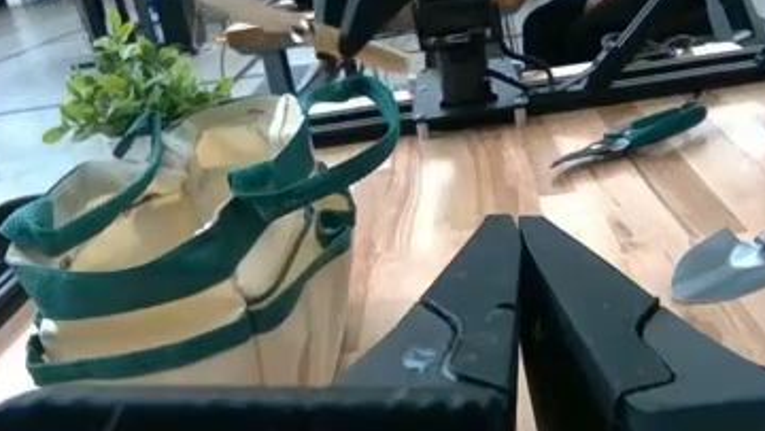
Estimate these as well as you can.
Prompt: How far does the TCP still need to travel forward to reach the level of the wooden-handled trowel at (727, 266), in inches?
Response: 12 inches

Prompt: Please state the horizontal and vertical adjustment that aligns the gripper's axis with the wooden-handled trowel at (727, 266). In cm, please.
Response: right by 17 centimeters; down by 18 centimeters

